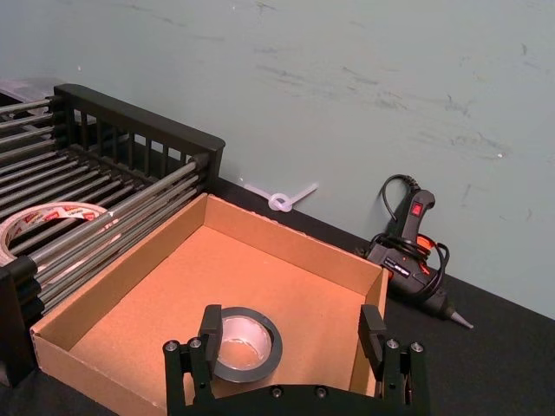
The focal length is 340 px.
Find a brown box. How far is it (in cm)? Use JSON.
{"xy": [217, 253], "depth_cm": 34.1}
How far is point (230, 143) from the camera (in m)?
0.443
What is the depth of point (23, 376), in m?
0.206
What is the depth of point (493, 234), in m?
0.359
